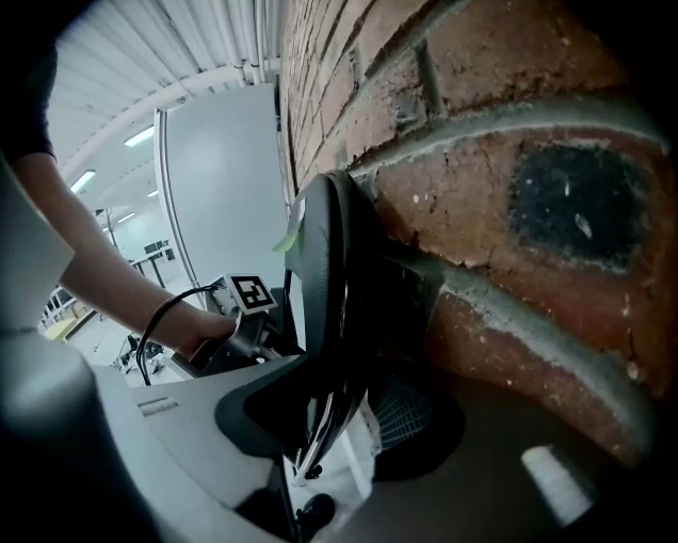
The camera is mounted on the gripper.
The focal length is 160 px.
Operator: I want to know how far the spot at pixel (305, 131) is from the camera. Answer in centimetres. Leave out the unit.
Robot: 28.7
Operator: Depth reading at the spot at pixel (300, 146)? Answer in centimetres. Leave out the unit.
Robot: 38.2
Operator: Where along the depth axis is the spot at pixel (246, 261), counting from the camera? Answer in centimetres. Leave out the unit.
Robot: 65.9
